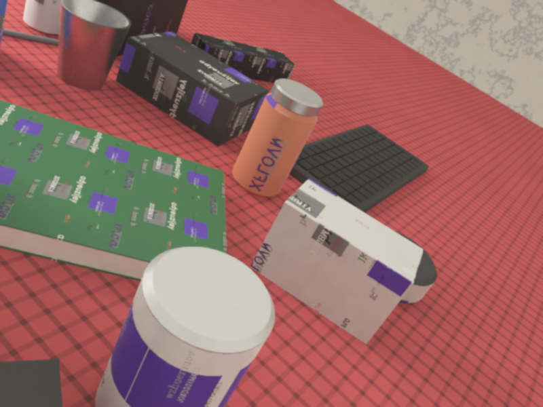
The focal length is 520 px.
How far is the keyboard at 358,166 from where the picture was taken? Give it in cm.

about 73.4 centimeters

Tell me the distance from the camera to the cup at 89,42. Give it in cm.

about 57.9 centimeters

Where along the depth axis is the point at 124,306, counting from the camera? Give it in cm.

about 38.6 centimeters

Depth of the box at 338,260 from the viewer? Give it in cm.

about 44.5 centimeters

I want the one farther from the camera, the point at 296,219 or the jar at 277,138.

the jar at 277,138

